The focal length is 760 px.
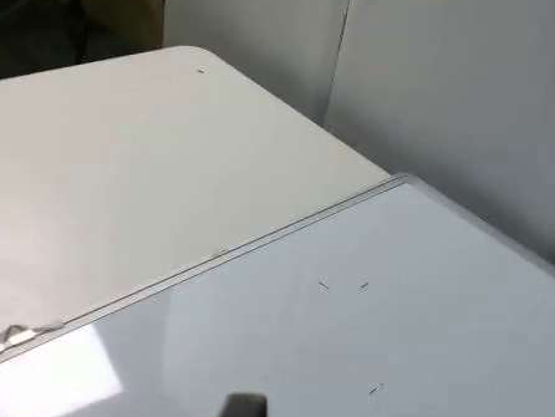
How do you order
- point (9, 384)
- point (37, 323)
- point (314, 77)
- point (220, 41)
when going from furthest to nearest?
point (220, 41) → point (314, 77) → point (37, 323) → point (9, 384)

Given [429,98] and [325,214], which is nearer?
[325,214]

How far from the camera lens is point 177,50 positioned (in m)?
1.128

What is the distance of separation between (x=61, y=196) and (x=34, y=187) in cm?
3.2

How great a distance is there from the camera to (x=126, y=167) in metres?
0.863

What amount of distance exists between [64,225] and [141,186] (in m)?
0.106

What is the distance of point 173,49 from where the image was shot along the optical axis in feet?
3.710

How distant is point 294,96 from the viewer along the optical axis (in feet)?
3.626

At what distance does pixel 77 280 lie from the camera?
70.3 centimetres

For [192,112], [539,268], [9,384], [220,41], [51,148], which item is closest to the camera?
[9,384]

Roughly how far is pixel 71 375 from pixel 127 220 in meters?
0.217

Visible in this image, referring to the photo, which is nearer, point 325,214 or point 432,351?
point 432,351

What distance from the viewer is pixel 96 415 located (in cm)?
57.7

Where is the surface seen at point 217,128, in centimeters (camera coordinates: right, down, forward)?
(-7.6, -10.0, 96.3)

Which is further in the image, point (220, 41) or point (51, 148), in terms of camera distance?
point (220, 41)

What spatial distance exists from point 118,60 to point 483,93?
50.7 centimetres

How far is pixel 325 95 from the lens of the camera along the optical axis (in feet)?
3.462

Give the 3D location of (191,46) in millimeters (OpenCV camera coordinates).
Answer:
(-142, -265, 1264)

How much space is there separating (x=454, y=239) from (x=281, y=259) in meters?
0.203

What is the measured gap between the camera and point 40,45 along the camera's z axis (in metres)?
3.014

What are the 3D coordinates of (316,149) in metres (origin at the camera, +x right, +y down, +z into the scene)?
(0.049, -0.074, 0.957)

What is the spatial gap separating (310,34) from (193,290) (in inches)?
18.74

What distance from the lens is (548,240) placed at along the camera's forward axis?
842mm
